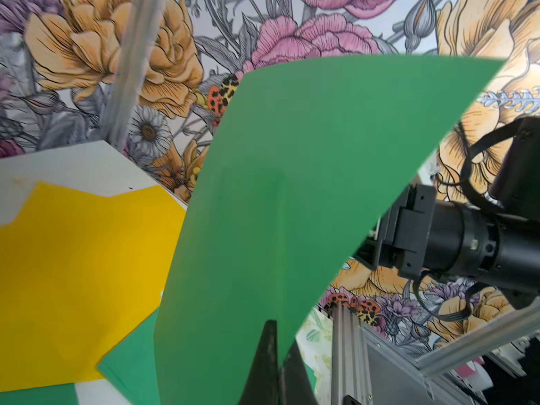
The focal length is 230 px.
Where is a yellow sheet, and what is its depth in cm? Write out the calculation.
Position in the image: (68, 285)
Endpoints: (66, 382), (71, 189)
Size in the image = sqrt((71 - 66)**2 + (382 - 189)**2) = 193 px
Real size ~ 29.8 cm
Depth = focal length * real size / size in the image = 230 * 29.8 / 193 = 35.5 cm
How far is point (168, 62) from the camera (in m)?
0.514
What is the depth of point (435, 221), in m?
0.184
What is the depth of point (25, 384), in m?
0.248
